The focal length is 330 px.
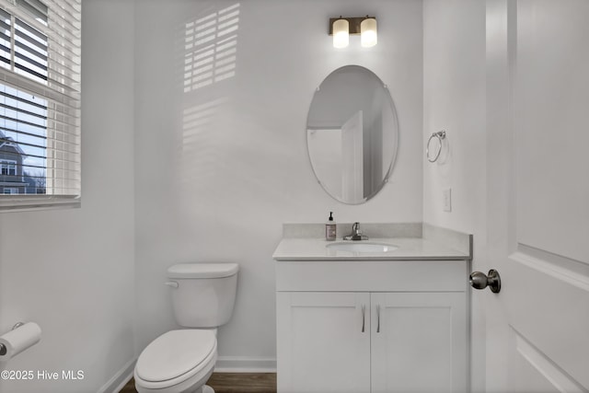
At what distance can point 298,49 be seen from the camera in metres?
2.16

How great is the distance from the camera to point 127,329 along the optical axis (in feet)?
6.97

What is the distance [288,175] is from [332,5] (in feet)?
3.69

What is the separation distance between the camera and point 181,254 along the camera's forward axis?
2197 mm

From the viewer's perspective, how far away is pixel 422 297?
154cm

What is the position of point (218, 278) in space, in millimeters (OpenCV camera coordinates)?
(-447, 483, 1970)

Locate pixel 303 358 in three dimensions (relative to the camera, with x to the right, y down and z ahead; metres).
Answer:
(0.04, 0.75, 1.56)

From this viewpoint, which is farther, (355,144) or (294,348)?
(355,144)

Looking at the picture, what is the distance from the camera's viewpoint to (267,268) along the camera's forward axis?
2.17m

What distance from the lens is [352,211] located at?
7.11 feet

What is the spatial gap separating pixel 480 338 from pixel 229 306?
1.34 m

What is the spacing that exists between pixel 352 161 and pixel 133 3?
177 centimetres

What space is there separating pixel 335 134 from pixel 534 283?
5.24 ft

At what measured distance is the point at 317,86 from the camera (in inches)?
85.0

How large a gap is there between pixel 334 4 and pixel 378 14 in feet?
0.95

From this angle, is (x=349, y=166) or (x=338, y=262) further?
(x=349, y=166)

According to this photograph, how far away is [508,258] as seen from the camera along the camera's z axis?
79 centimetres

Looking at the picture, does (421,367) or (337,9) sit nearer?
(421,367)

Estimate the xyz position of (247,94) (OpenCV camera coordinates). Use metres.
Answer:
(-0.31, -0.66, 2.17)

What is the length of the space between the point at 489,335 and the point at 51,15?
212cm

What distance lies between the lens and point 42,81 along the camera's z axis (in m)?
1.48
